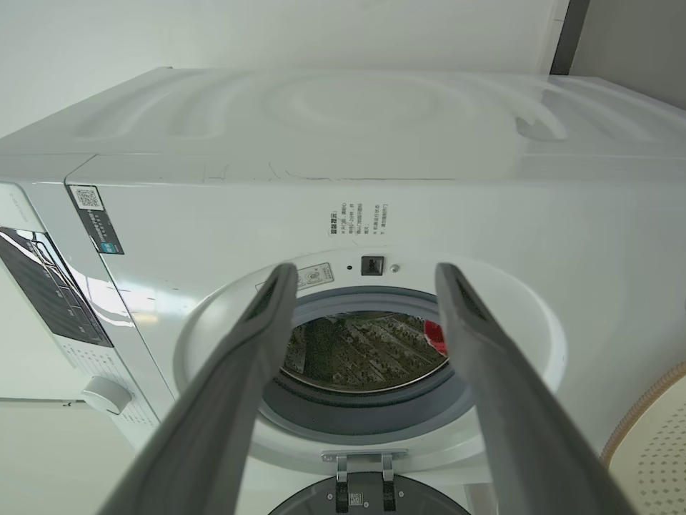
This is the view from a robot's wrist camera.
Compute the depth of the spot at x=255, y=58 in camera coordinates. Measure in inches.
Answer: That's 29.4 in.
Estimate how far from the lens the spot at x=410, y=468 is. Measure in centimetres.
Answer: The spot at x=410, y=468 sits about 60.4 cm away.
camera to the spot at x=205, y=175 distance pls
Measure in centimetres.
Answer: The spot at x=205, y=175 sits about 27.9 cm away.
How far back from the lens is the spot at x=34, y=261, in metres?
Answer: Approximately 0.330 m.
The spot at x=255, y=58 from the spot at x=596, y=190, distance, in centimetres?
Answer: Just about 71.7 cm.
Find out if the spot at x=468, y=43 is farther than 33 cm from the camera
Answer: Yes.
